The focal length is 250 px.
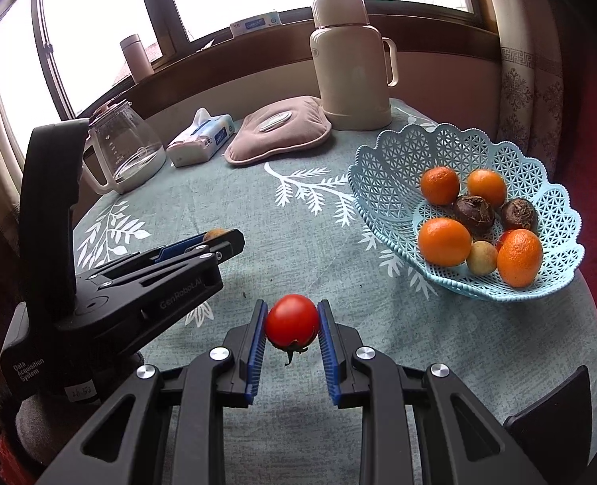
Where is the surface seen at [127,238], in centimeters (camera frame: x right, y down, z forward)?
(-25.4, -0.8, 30.1)

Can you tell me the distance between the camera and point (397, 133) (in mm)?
224

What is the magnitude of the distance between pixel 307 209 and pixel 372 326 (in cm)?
13.8

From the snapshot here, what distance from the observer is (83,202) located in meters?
0.66

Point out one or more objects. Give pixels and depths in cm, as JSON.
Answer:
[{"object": "pale blue lattice plastic basket", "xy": [393, 177], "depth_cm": 22.5}, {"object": "glossy red tomato", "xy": [292, 319], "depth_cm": 10.2}]

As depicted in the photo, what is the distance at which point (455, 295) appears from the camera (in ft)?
0.49

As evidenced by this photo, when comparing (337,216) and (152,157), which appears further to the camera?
(152,157)

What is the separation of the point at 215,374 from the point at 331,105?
41.4 cm

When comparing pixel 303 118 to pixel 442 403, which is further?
pixel 303 118

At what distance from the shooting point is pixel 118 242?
0.30 meters

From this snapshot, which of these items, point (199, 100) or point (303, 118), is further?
point (199, 100)

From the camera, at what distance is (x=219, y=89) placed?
533mm

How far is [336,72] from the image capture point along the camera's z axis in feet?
1.03

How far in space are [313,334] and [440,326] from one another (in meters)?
0.10

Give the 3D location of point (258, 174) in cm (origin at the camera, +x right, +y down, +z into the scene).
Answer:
(-5.4, -9.1, 31.8)

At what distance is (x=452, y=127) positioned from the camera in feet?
0.70

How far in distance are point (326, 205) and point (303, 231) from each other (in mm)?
39

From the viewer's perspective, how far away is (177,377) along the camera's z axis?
2.67 inches
